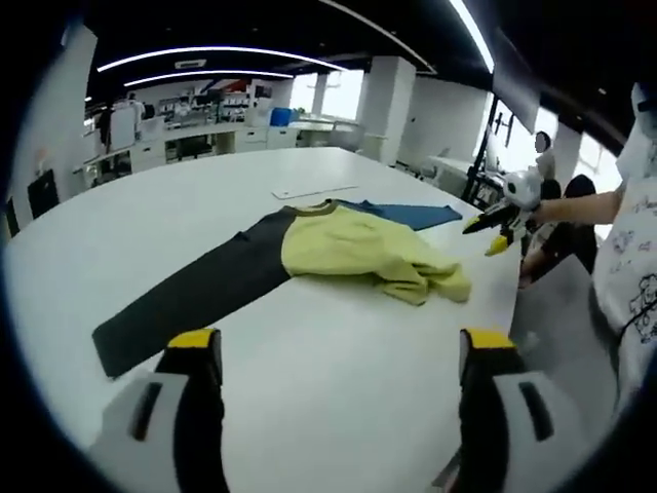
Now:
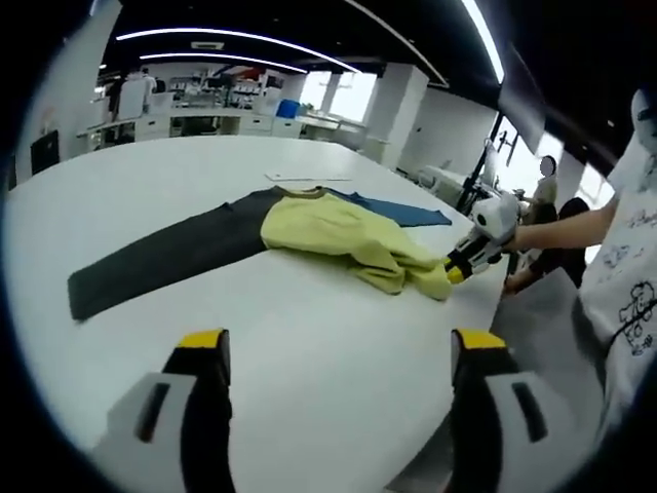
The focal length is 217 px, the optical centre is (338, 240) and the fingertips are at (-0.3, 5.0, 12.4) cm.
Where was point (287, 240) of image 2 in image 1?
[311, 266]
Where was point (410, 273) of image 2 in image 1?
[432, 282]
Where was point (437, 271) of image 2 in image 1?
[457, 275]
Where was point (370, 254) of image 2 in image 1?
[393, 269]
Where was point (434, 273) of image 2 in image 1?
[454, 277]
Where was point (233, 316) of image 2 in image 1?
[258, 350]
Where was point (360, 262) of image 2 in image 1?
[385, 278]
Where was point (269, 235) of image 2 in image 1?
[291, 263]
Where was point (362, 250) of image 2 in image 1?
[385, 266]
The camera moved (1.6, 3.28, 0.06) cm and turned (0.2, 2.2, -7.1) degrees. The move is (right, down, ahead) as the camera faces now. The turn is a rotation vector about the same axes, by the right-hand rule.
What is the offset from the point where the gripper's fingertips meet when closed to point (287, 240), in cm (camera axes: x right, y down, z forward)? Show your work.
Same point in image 1: (311, 266)
Lens distortion: small
With the camera's turn undone = (311, 266) rotated by (-0.2, -2.2, 7.1) degrees = (299, 263)
Shift in y = 263 - 240 = 23 px
Pixels from centre = 263 - 240 = 23 px
Depth = (focal length × move down - pixels from centre × move ahead) / shift = (217 × 3.28 - 23 × 0.06) / 23 = (711.76 - 1.38) / 23 = 710.38 / 23 = 30.9 cm
Right of the camera = (x - centre x) × depth / focal length = (287 - 338) × 30.9 / 217 = -7.3 cm
Down from the camera = (y - centre y) × depth / focal length = (240 - 240) × 30.9 / 217 = 0.0 cm
From the fingertips = (right, down, depth) - fingertips = (-7.3, 0.0, 30.9) - (-0.3, 5.0, 12.4) = (-7.0, -5.0, 18.5) cm
Would closing now pinch that exact spot? no
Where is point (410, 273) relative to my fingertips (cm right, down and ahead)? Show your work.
Same point in image 1: (432, 282)
Lens distortion: too large to triangulate
Depth ≈ 32.8 cm
Right of the camera ≈ 11.3 cm
Down from the camera ≈ 5.3 cm
From the fingertips = (right, down, depth) - fingertips = (11.3, 5.3, 32.8) - (-0.3, 5.0, 12.4) = (11.6, 0.3, 20.4) cm
Would closing now pinch that exact spot? no
